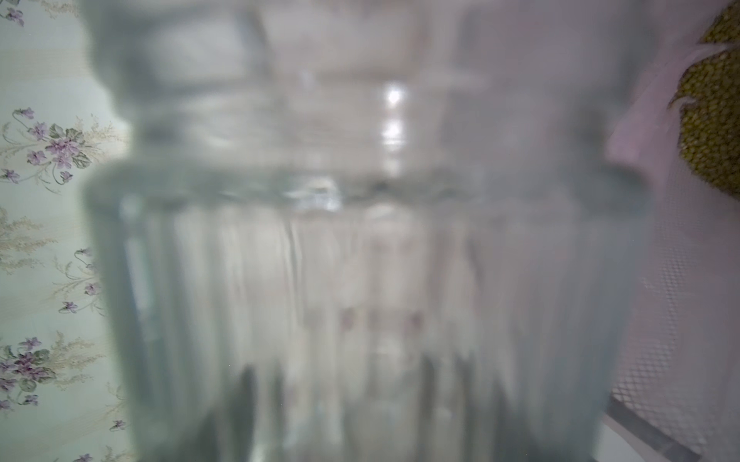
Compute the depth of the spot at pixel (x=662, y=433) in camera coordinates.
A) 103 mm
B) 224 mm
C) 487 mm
A) 103 mm
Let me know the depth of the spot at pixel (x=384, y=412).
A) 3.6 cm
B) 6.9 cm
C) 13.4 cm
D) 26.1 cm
B) 6.9 cm
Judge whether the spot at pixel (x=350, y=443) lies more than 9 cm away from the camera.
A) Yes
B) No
B) No
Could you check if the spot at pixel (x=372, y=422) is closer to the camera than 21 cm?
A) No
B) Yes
B) Yes
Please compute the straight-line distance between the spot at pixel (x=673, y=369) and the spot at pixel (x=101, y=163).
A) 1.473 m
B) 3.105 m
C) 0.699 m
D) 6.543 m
C) 0.699 m
